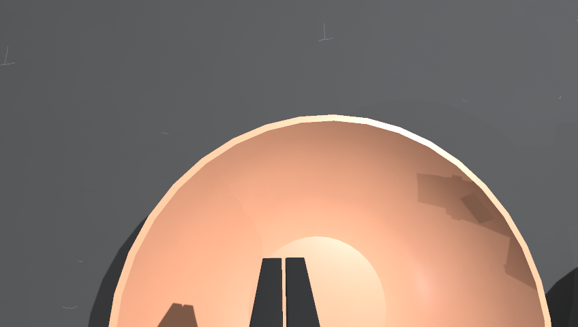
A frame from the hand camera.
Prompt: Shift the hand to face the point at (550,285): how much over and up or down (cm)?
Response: 16.5 centimetres to the right and 7.3 centimetres down

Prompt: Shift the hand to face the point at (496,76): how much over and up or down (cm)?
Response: 15.0 centimetres to the right and 4.9 centimetres up

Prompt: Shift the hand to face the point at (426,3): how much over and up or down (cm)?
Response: 10.4 centimetres to the right and 10.0 centimetres up

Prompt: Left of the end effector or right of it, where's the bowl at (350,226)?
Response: Right

